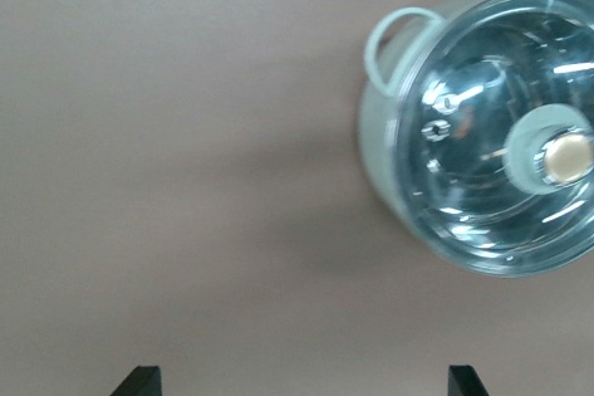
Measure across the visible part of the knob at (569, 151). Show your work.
Actual span ≈ 3.4 cm
Edges: (569, 135), (569, 182)
Span in the image = 182 − 135 = 47 px
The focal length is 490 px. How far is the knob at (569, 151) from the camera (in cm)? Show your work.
Distance from the camera = focal length × actual span ÷ span in the image = 490 × 3.4 ÷ 47 = 35.4 cm
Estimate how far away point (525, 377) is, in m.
0.634
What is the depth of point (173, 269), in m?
0.525
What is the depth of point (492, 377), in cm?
62.6
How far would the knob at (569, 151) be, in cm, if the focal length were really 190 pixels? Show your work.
Distance from the camera = focal length × actual span ÷ span in the image = 190 × 3.4 ÷ 47 = 13.7 cm
